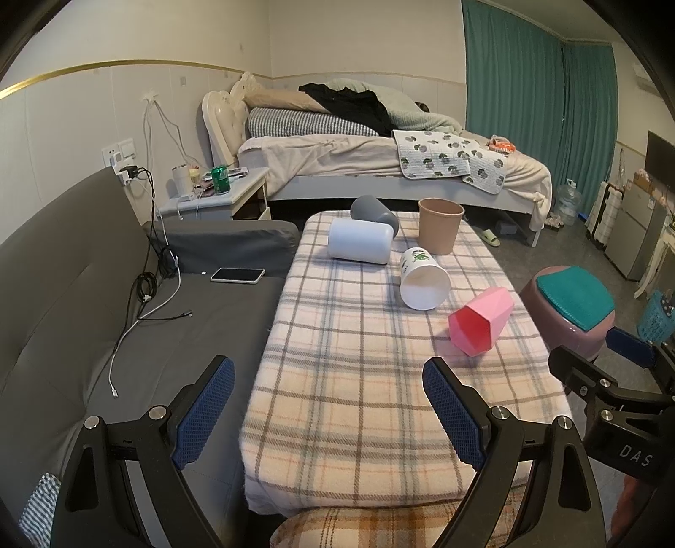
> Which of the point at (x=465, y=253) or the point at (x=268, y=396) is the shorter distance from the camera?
The nearer one is the point at (x=268, y=396).
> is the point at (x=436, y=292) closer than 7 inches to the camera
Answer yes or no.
no
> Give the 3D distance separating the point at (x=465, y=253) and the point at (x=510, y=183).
Roughly 47.4 inches in a straight line.
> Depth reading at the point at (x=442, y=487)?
Its depth is about 6.5 inches.
